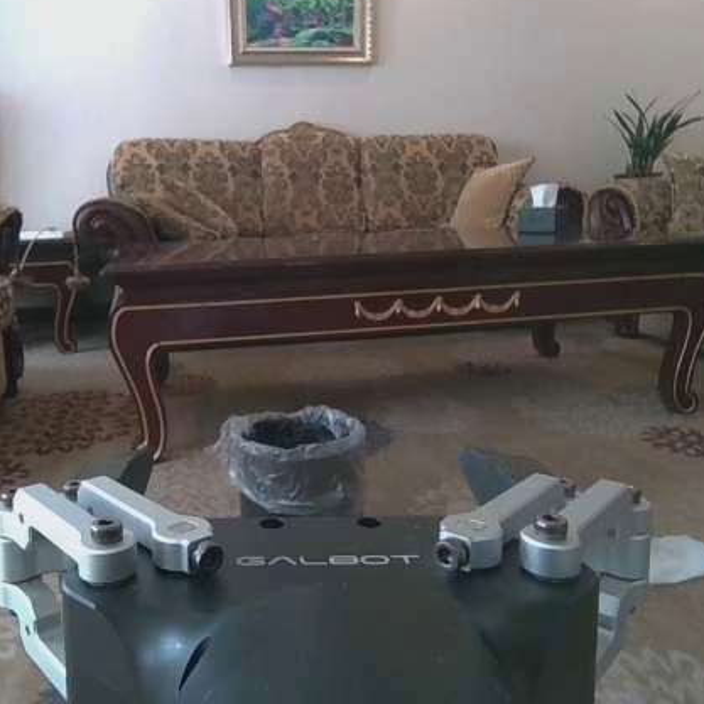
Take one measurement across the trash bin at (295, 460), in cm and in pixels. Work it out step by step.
Real span ~ 23.2 cm
Edge pixels: (223, 460), (360, 460)
Apparent span = 360 - 223 = 137 px
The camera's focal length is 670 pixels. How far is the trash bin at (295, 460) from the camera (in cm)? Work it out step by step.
Depth = focal length * real span / apparent span = 670 * 23.2 / 137 = 113.5 cm
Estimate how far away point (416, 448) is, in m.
1.755
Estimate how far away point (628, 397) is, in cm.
209.2
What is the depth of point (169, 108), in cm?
362.3
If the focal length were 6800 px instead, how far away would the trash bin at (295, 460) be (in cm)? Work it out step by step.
Depth = focal length * real span / apparent span = 6800 * 23.2 / 137 = 1151.5 cm
